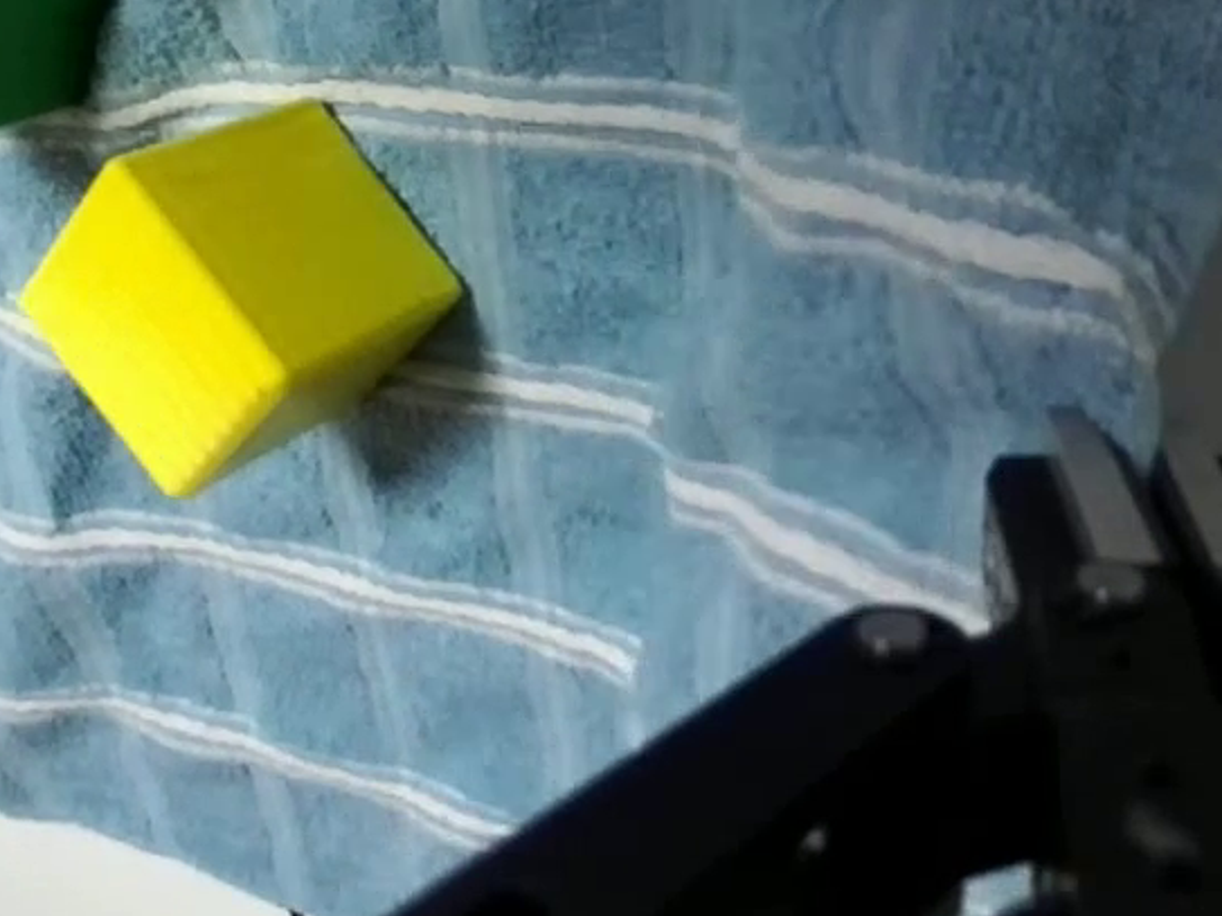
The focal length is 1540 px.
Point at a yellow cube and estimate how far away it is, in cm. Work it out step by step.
Pixel: (239, 291)
Edge pixels: (86, 395), (372, 172)
Size in pixels = sqrt((372 - 86)**2 + (395 - 172)**2) = 363 px
Physical size ~ 6.7 cm
Depth = focal length * physical size / size in pixels = 1540 * 6.7 / 363 = 28.4 cm
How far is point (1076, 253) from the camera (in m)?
0.200
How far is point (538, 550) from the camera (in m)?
0.324
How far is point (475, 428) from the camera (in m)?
0.319
